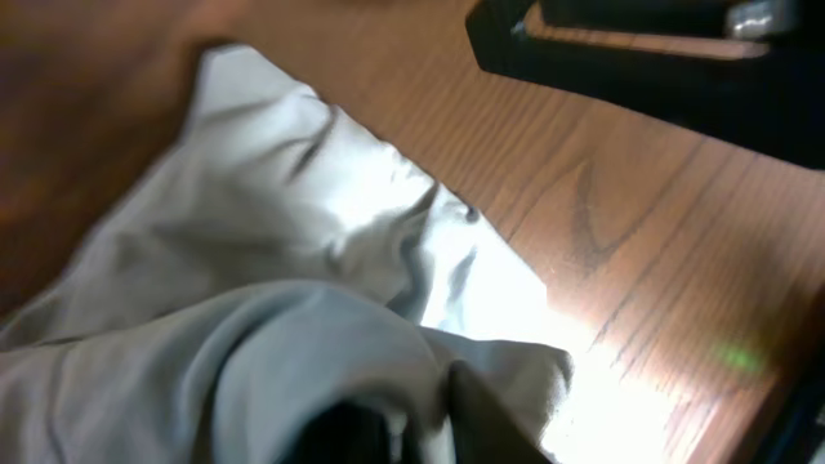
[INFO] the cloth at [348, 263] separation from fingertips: 11 cm
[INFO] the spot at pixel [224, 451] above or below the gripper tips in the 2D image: below
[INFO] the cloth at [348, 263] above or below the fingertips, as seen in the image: above
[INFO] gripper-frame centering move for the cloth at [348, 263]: left 3 cm, down 3 cm
